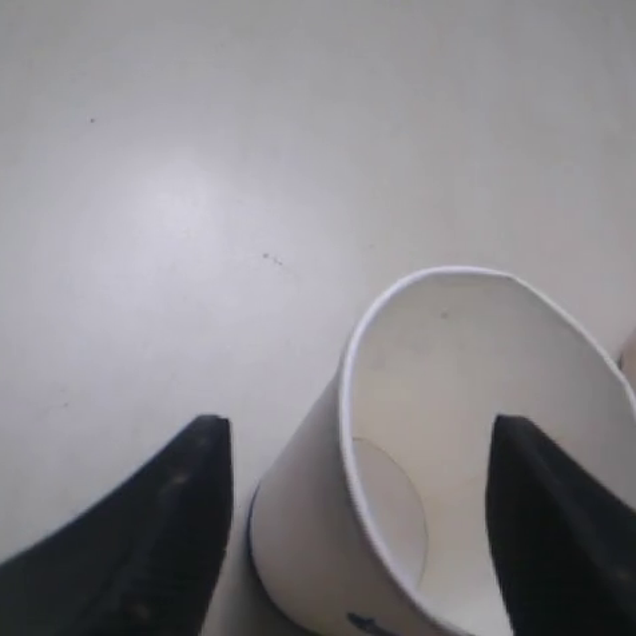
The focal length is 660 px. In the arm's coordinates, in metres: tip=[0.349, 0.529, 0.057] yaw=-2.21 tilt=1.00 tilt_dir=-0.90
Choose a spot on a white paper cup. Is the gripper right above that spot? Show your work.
White paper cup: pixel (370, 536)
Spot straight below the gripper: (286, 523)
Offset right in the image ≈ -0.004 m
Offset up in the image ≈ -0.016 m
Image right, in the arm's axes = (cos(yaw), sin(yaw)) = (cos(-2.21), sin(-2.21)) = (-0.597, -0.803)
Image up, in the arm's axes = (-sin(yaw), cos(yaw)) = (0.803, -0.597)
Move = offset right × image right + offset up × image up = -0.004 × (-0.597, -0.803) + (-0.016) × (0.803, -0.597) = (-0.010, 0.013) m
Goal = tip + move = (0.349, 0.529) + (-0.010, 0.013) = (0.339, 0.542) m
Distance to move = √((-0.010)² + 0.013²) = 0.016 m
Lined up (within 0.02 m)? 0.016 < 0.02, so yes
